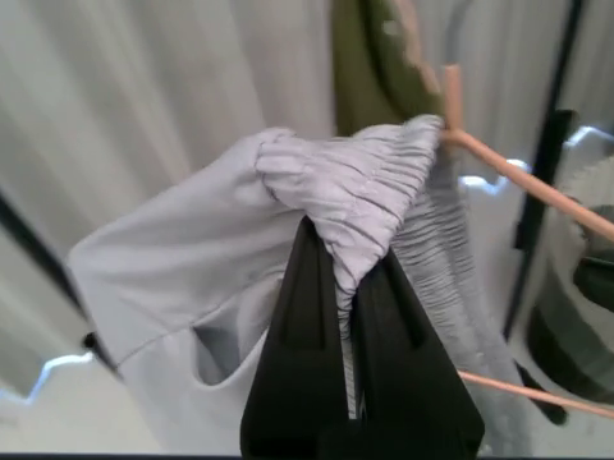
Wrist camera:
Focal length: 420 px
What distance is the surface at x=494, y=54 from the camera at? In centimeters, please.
129.0
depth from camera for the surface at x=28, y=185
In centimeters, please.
99.5
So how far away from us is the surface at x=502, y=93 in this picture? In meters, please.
1.393
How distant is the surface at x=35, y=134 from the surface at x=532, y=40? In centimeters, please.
142.9
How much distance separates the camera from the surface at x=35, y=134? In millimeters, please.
942
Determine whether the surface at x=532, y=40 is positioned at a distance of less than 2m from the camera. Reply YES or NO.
YES.
